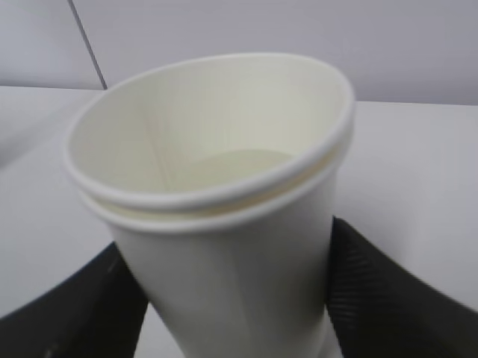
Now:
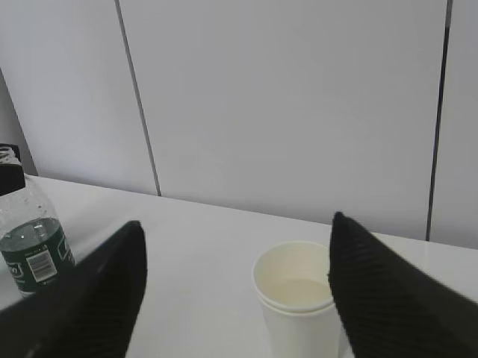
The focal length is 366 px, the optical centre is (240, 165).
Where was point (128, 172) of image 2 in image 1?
[62, 60]
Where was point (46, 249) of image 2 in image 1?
out of view
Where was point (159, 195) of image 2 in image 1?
[103, 87]
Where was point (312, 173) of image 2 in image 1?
[318, 11]
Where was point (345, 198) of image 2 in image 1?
[376, 50]
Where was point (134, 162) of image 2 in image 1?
[64, 42]
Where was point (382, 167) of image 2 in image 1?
out of view
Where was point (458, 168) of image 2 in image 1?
out of view
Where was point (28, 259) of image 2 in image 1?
out of view
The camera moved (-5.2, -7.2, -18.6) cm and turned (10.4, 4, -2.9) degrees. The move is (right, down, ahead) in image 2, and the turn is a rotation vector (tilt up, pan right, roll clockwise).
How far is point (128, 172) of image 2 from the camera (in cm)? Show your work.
Same point in image 1: (62, 60)
Lens distortion: small
With the camera's turn undone = (62, 60) rotated by (-10.4, -4, 2.9) degrees = (41, 117)
Parallax in x = 41 - 128 = -87 px
Pixels from centre = 41 - 240 = -199 px
Depth = (focal length * move right - pixels from centre * move ahead) / parallax = (366 * (-5.2) - (-199) * (-18.6)) / (-87) = (-1903.2 - 3701.4) / (-87) = -5604.6 / (-87) = 64.4 cm
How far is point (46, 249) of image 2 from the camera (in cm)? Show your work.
Same point in image 1: out of view, so can't triangulate
Depth by eye ~ 38.8 cm
